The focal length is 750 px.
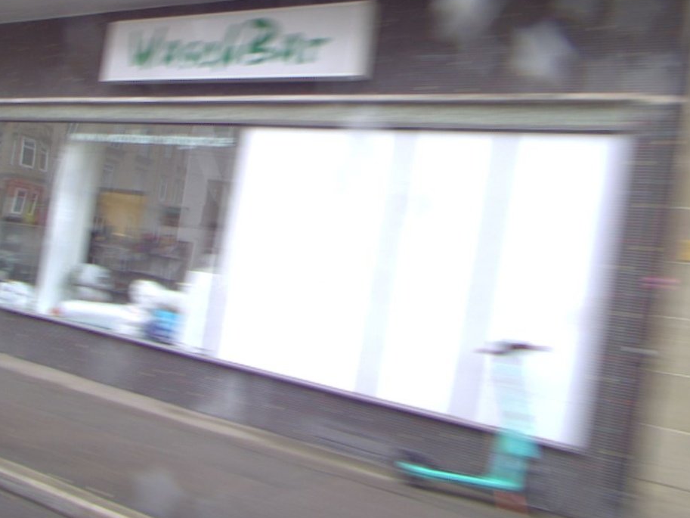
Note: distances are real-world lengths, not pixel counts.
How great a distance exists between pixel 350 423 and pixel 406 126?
2.60m

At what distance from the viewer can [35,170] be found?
12499 mm

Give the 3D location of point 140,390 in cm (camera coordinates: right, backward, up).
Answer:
(-226, -796, -139)

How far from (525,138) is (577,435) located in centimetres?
230

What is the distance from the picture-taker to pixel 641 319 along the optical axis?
5660 millimetres

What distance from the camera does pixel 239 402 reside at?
23.9ft

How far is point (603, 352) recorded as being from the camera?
5771mm

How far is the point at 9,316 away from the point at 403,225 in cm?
550

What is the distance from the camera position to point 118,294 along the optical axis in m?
11.1

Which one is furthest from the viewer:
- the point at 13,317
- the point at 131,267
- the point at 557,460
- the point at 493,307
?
the point at 131,267

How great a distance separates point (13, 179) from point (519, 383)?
377 inches

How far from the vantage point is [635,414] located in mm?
5733

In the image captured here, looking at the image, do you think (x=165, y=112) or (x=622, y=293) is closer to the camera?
(x=622, y=293)

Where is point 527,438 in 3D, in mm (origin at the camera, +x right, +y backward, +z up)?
(1358, -5723, -1309)

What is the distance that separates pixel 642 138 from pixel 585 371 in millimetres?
1730

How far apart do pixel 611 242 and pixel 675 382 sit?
1.08m

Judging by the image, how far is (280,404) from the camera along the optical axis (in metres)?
7.08

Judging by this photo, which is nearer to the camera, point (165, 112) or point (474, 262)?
point (474, 262)

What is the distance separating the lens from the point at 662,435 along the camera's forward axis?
5.53 m

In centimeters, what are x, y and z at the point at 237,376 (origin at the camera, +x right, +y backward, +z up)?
(-108, -736, -113)

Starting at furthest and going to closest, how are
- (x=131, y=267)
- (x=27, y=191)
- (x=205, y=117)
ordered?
(x=27, y=191) > (x=131, y=267) > (x=205, y=117)

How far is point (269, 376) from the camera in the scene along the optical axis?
713 cm
